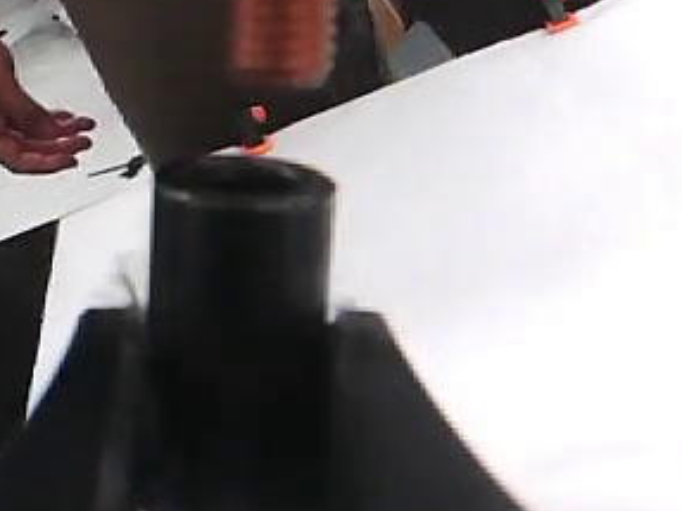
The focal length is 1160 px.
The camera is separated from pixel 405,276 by 0.527m.
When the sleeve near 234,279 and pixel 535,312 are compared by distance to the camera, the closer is the sleeve near 234,279.
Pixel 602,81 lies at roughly 0.623m from the camera.
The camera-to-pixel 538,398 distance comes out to 0.433m.
